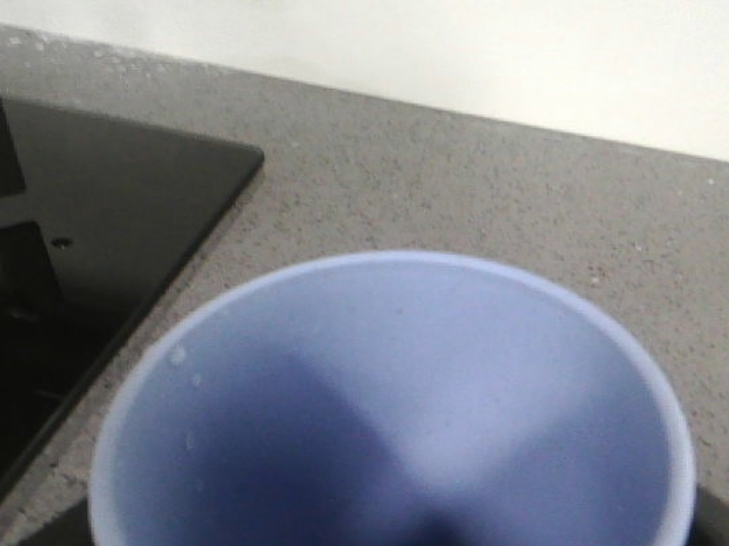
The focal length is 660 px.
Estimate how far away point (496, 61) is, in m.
0.410
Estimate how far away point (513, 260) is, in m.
0.317
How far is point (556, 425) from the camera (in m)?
0.108
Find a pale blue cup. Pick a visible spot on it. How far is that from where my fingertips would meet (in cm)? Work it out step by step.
Where the fingertips would meet: at (400, 493), depth ≈ 11.7 cm
Pale blue cup: at (391, 450), depth ≈ 12.8 cm
Ahead = object depth − fingertip depth = 12.8 − 11.7 = 1.1 cm
Right of the fingertips ≈ -0.2 cm
Down from the fingertips ≈ -0.5 cm
Distance = √(ahead² + right² + down²) = √(1.1² + (-0.2)² + (-0.5)²) = 1.2 cm
